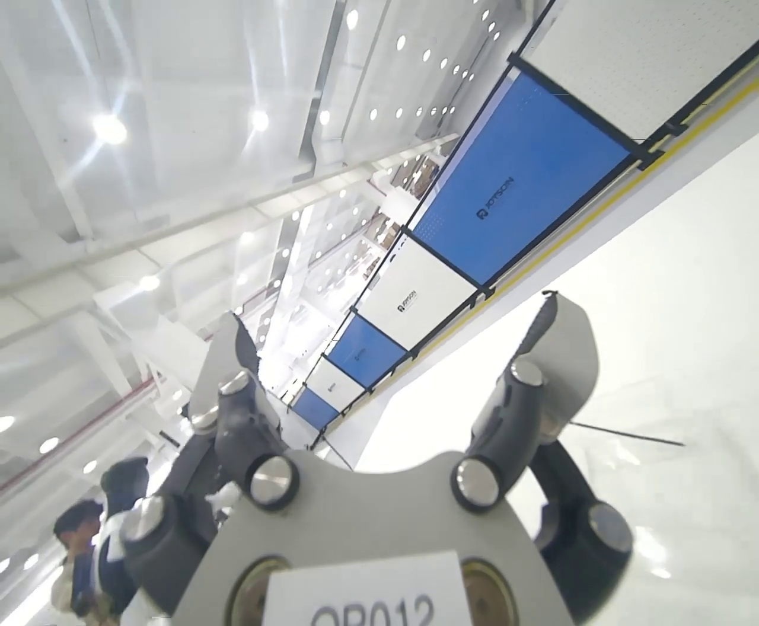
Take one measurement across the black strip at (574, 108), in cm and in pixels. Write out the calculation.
Real size ≈ 91.6 cm
Opposite edges: (531, 79), (653, 161)
Size in pixels = √((653 - 531)² + (161 - 79)²) = 147 px
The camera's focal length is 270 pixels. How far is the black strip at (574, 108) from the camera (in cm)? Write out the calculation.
Distance from the camera = focal length · real size / size in pixels = 270 · 91.6 / 147 = 168.2 cm
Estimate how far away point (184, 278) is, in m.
5.744
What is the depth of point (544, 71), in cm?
161.4
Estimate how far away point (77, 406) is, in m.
5.159
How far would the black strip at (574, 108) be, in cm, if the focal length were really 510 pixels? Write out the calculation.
Distance from the camera = focal length · real size / size in pixels = 510 · 91.6 / 147 = 317.8 cm
